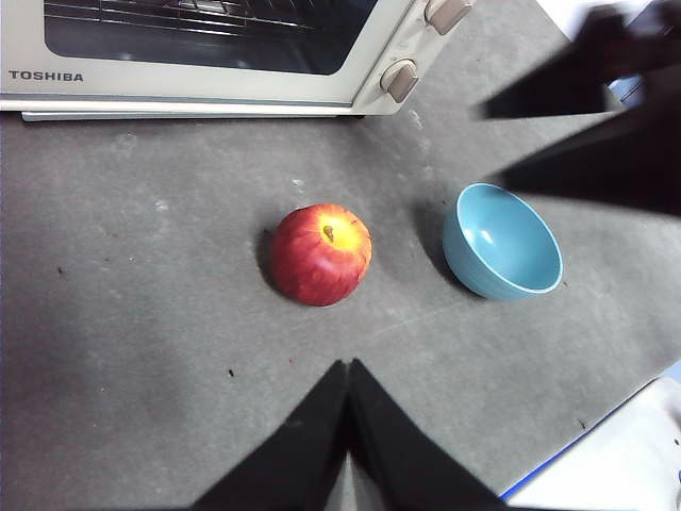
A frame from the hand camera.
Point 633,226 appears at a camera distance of 70cm.
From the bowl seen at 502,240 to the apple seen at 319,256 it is 25cm.
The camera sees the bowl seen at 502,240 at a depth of 51cm.
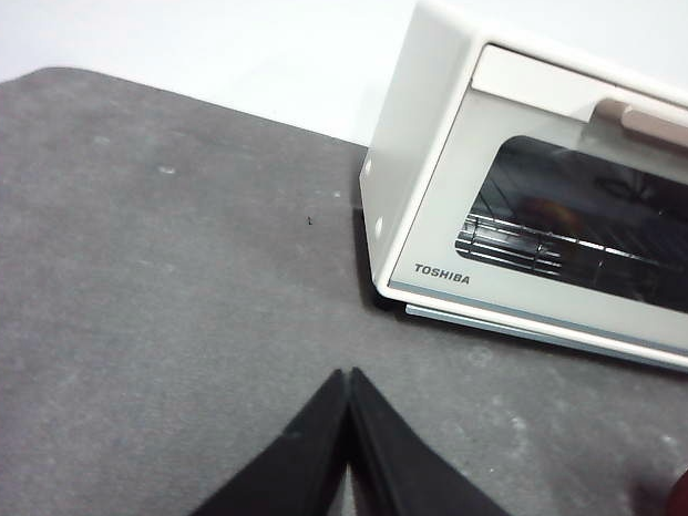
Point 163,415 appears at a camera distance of 26cm.
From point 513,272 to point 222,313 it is 20cm.
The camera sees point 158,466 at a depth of 23cm.
